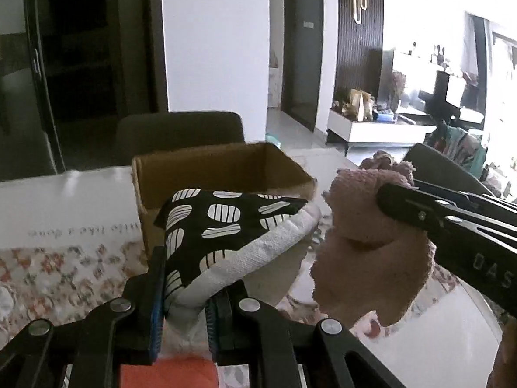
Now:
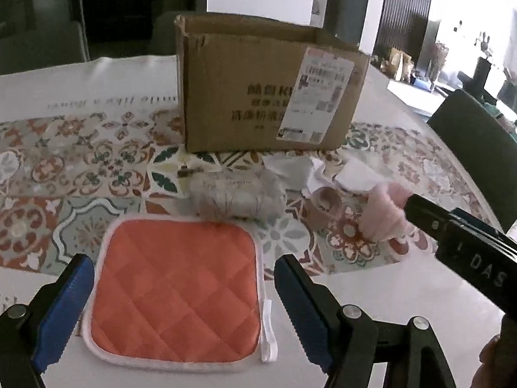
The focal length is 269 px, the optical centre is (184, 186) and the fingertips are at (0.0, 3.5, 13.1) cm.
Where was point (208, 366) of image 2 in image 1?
out of view
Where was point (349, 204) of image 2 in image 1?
[302, 315]
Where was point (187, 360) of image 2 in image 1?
out of view
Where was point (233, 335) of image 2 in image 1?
out of view
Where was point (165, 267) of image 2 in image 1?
out of view
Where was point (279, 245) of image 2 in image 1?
[239, 368]
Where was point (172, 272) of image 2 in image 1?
out of view
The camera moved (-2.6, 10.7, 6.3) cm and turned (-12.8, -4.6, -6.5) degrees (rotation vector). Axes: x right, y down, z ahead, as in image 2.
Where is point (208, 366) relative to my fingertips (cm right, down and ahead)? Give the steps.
Same point in image 1: out of view, so can't triangulate
Depth ≈ 16.8 cm
Right of the camera ≈ 1.8 cm
Down from the camera ≈ 13.4 cm
Offset = (right, down, depth) − fingertips = (1.8, 13.4, 16.8) − (0.0, 3.5, 13.1) = (1.8, 9.9, 3.7) cm
Is that point where the fingertips would close? no
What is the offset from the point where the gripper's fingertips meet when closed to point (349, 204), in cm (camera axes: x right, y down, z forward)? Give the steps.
Same point in image 1: (302, 315)
Lens distortion: too large to triangulate
Depth ≈ 28.2 cm
Right of the camera ≈ 20.1 cm
Down from the camera ≈ 2.2 cm
Offset = (right, down, depth) − fingertips = (20.1, 2.2, 28.2) − (0.0, 3.5, 13.1) = (20.1, -1.3, 15.1) cm
Is that point where the fingertips would close? no
